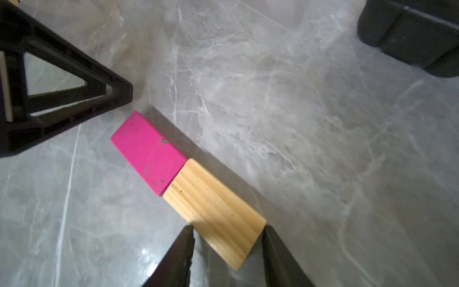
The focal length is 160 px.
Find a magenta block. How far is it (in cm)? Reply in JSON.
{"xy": [148, 151], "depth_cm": 11.2}
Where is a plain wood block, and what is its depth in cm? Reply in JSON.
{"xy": [215, 208], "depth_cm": 9.3}
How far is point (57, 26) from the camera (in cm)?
20.3
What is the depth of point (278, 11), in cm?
14.9
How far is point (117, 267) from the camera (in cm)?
10.8
